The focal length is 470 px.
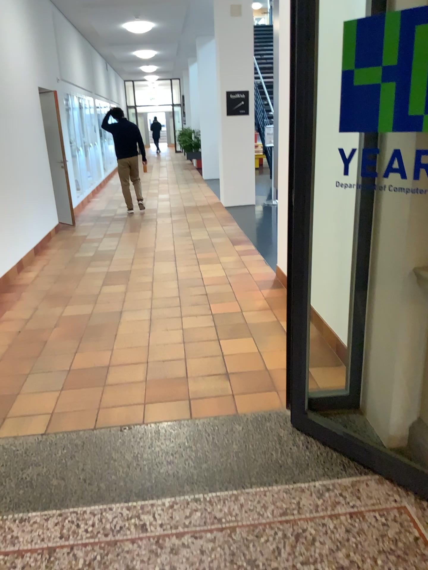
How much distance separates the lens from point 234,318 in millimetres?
3795

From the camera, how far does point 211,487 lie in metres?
2.04

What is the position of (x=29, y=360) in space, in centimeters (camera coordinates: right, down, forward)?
(-126, 56, 324)

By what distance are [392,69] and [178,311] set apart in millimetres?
2698

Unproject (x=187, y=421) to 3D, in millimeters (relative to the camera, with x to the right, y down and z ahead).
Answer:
(-136, 750, 2504)

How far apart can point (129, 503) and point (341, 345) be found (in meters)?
1.81

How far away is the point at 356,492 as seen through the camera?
6.49ft

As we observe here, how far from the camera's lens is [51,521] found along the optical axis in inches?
74.1

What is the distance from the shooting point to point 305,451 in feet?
7.31

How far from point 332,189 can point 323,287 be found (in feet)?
2.27

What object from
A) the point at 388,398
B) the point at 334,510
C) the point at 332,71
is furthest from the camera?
the point at 332,71

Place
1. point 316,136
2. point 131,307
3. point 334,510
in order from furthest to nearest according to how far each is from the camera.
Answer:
1. point 131,307
2. point 316,136
3. point 334,510

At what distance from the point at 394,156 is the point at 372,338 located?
997 millimetres

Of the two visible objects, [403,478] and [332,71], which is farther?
[332,71]

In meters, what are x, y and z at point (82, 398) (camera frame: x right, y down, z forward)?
(-0.75, 0.69, 2.74)

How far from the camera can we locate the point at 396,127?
5.46ft

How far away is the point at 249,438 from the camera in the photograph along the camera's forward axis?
92.1 inches

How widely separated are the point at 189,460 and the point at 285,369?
639mm

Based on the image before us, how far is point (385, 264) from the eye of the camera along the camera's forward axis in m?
2.09

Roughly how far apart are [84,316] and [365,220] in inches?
102

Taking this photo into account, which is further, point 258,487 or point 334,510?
point 258,487

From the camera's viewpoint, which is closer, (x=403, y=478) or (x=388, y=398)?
(x=403, y=478)

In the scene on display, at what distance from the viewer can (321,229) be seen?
3289 mm
